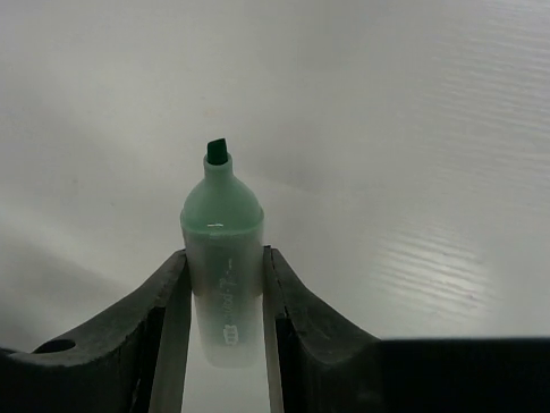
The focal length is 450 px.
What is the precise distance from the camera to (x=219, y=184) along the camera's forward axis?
124 mm

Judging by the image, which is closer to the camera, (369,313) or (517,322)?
(517,322)

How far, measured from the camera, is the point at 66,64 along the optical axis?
0.936 ft

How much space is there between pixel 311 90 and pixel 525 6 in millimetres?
100

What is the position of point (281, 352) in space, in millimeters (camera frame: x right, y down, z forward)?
(1, 24, 75)

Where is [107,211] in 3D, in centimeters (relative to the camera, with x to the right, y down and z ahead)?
(-11.7, 0.4, 30.6)

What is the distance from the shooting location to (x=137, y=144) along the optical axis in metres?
0.283

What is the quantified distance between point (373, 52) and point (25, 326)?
35.1 cm

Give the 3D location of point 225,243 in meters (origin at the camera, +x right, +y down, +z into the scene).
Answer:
(-0.015, 0.011, 0.132)

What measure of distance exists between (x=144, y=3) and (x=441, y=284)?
0.229m

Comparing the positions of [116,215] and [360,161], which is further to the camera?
[116,215]

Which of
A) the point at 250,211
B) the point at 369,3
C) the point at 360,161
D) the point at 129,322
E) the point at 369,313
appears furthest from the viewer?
the point at 369,313

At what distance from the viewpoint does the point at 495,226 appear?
0.737 ft

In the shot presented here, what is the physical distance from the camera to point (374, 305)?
0.257 metres

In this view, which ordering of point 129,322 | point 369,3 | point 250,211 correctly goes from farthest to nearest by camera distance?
point 369,3 > point 250,211 > point 129,322

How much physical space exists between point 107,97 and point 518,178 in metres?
0.238

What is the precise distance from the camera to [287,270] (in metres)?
0.122

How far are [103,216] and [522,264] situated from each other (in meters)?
0.255

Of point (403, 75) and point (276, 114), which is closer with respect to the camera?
point (403, 75)

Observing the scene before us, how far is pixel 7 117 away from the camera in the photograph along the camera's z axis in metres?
0.316

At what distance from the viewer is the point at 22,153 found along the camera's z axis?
0.320 meters

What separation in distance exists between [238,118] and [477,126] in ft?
0.403

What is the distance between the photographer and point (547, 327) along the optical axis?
22.9 centimetres
